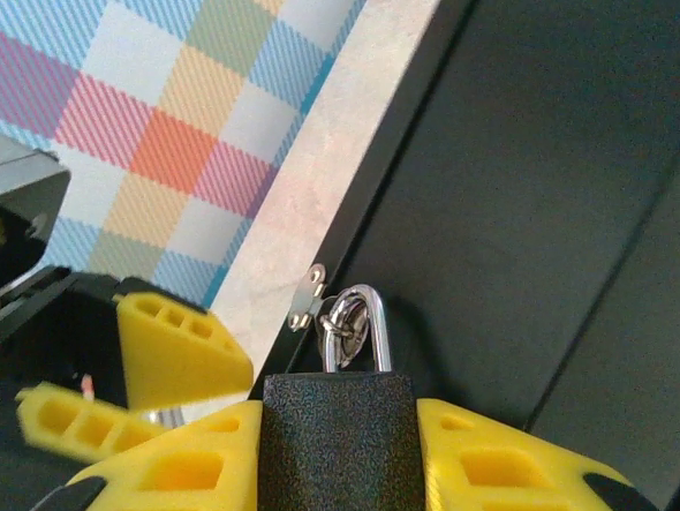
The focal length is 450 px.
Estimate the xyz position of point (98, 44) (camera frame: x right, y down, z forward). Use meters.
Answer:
(-0.275, -0.240, 0.508)

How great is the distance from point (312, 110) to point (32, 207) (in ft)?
1.585

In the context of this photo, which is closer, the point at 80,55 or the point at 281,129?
the point at 80,55

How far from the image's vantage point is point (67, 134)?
1.738ft

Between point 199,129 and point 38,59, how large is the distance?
7.42 inches

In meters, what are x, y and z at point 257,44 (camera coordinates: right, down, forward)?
(-0.108, -0.275, 0.587)

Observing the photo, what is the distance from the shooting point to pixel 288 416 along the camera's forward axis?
0.275 feet

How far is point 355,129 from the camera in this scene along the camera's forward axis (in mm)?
493

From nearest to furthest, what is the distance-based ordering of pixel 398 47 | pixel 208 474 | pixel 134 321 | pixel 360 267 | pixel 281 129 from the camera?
pixel 208 474, pixel 360 267, pixel 134 321, pixel 398 47, pixel 281 129

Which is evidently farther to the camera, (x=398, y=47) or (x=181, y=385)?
(x=398, y=47)

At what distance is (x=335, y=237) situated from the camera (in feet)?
0.493

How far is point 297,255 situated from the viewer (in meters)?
0.505

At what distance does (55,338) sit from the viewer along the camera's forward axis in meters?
0.179

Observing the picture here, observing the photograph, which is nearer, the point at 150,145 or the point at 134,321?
the point at 134,321

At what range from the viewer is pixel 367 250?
0.464 ft

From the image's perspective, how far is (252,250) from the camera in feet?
1.953

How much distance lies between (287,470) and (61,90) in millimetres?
577

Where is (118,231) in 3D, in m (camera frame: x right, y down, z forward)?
(-0.300, -0.033, 0.605)

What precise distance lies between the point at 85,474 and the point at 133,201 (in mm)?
594

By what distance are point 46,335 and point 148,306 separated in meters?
0.039

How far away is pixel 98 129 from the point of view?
54.3cm

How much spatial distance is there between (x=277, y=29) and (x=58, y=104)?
283 mm

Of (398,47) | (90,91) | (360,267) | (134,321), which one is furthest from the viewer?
(90,91)
